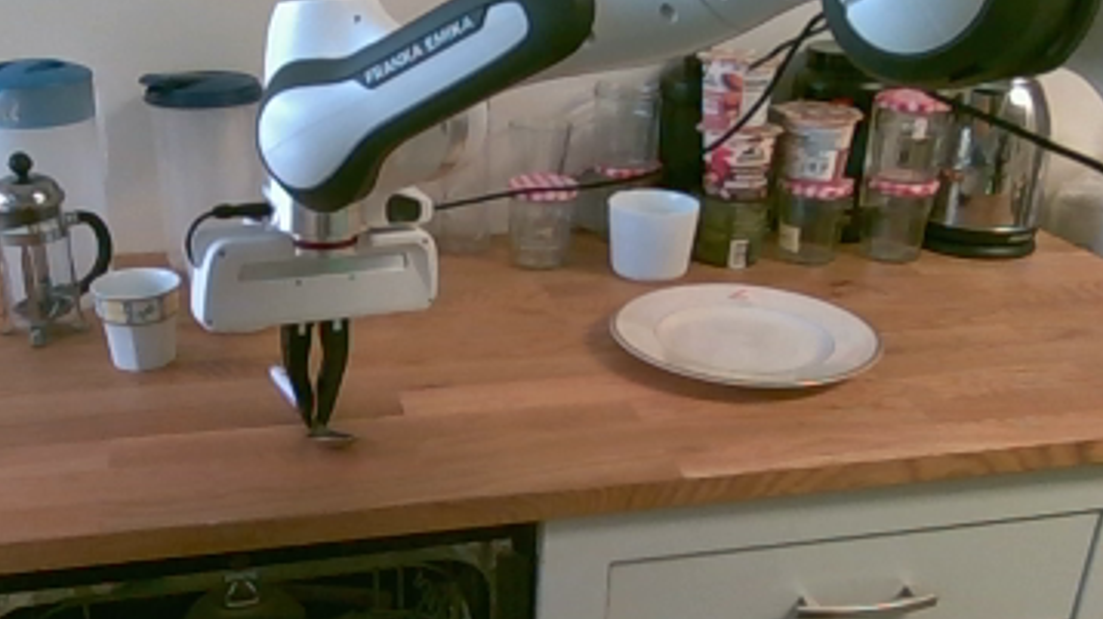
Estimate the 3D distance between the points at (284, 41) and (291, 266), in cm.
17.3
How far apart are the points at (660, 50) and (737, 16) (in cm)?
4.9
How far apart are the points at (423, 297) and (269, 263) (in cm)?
13.7
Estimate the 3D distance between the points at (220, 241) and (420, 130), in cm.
23.4
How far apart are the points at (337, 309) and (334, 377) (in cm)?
6.3
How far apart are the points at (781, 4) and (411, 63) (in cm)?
21.5
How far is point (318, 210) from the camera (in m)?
0.826
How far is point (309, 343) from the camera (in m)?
1.007
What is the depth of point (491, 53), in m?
0.720
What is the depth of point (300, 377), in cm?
101.6
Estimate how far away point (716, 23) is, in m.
0.703
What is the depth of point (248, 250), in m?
0.947
